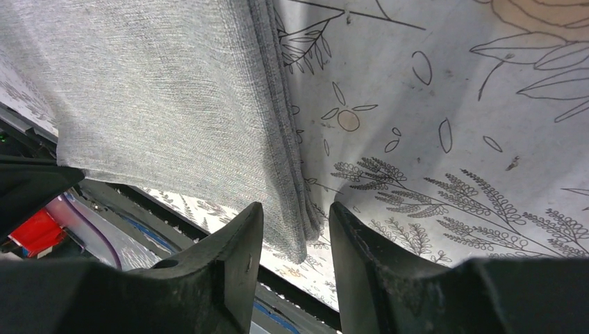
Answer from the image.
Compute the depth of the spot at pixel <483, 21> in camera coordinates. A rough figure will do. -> 8 cm
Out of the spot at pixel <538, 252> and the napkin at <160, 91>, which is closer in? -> The spot at pixel <538, 252>
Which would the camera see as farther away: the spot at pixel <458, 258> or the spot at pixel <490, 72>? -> The spot at pixel <458, 258>
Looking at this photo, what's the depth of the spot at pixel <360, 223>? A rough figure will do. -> 11 cm
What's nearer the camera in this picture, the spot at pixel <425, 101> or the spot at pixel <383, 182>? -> The spot at pixel <425, 101>
